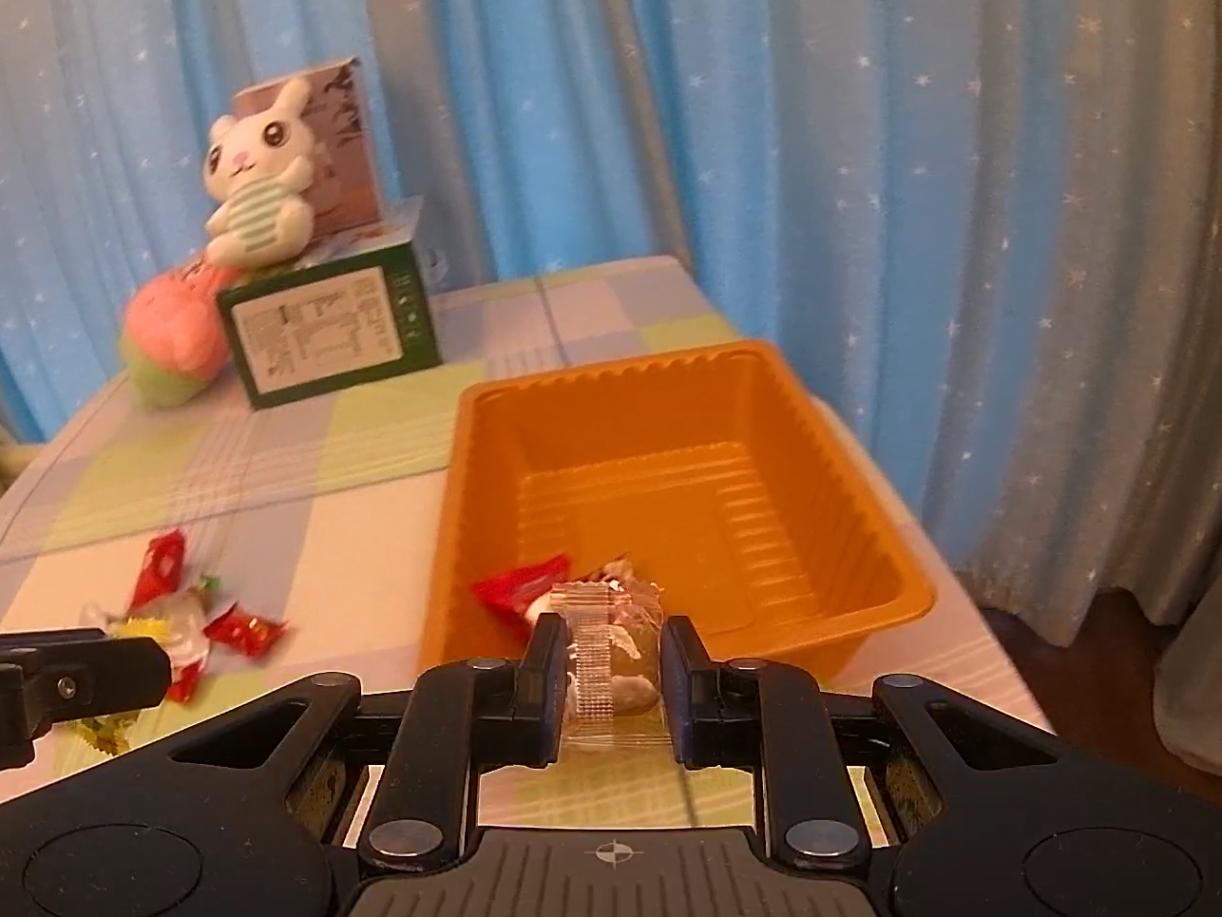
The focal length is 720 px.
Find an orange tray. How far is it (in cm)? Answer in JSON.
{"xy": [701, 468], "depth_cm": 48.4}
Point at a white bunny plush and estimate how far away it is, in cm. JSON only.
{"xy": [258, 167], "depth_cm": 58.4}
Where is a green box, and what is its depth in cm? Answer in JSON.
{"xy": [342, 317], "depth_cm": 63.2}
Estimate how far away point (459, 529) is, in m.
0.360
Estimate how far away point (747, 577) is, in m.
0.394
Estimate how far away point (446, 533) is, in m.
0.356
